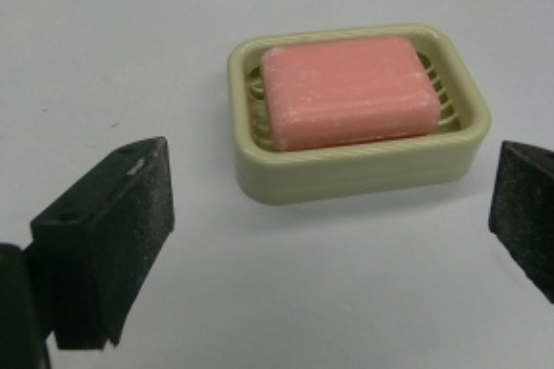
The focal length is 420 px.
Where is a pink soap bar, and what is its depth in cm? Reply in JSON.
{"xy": [349, 87], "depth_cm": 18.7}
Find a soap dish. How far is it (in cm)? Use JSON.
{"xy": [283, 177], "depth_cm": 18.5}
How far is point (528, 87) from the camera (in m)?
0.250
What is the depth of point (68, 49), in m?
0.263
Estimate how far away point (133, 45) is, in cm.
26.7
